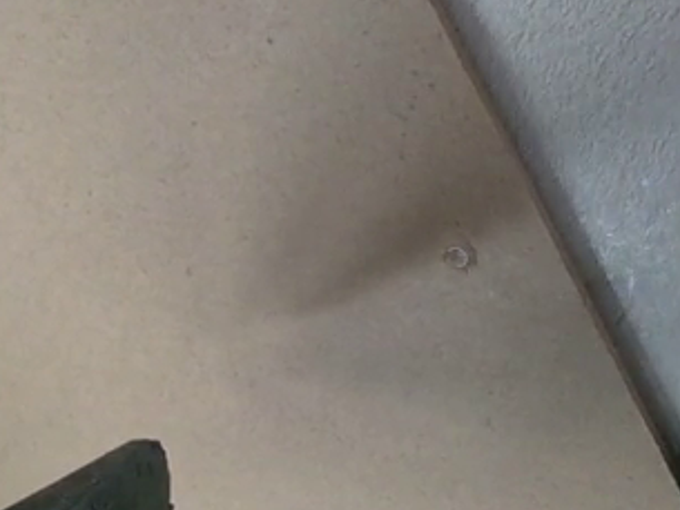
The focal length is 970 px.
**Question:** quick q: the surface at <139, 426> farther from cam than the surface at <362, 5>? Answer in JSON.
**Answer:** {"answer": true}

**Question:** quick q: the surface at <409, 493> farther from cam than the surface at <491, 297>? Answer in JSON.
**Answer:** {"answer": true}

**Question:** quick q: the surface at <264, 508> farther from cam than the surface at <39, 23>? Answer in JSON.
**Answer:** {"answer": true}

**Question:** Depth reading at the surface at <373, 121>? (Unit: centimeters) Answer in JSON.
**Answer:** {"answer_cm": 13.9}

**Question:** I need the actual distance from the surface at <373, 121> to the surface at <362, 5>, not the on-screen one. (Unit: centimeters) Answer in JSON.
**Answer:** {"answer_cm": 1.7}

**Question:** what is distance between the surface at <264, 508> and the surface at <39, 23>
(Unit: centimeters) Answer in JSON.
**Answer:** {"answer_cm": 10.0}

